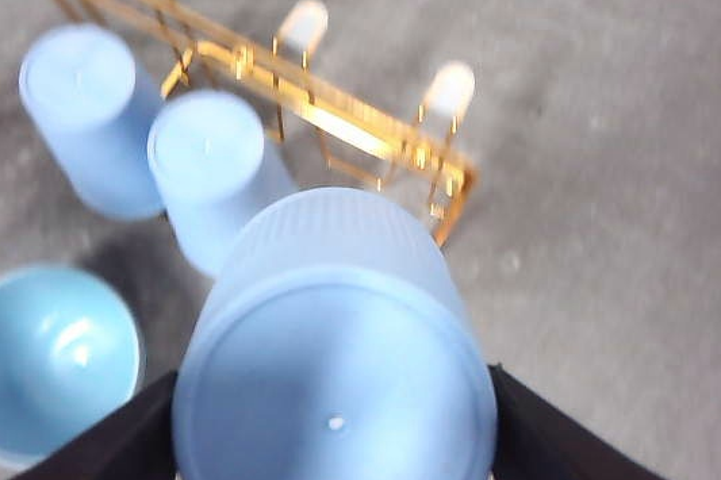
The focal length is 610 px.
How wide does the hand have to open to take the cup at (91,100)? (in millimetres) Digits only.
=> 67
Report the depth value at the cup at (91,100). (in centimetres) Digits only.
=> 29.7
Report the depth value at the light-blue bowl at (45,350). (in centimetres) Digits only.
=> 41.0
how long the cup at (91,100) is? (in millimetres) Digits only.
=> 119
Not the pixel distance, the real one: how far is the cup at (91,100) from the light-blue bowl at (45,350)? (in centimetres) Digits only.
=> 19.6
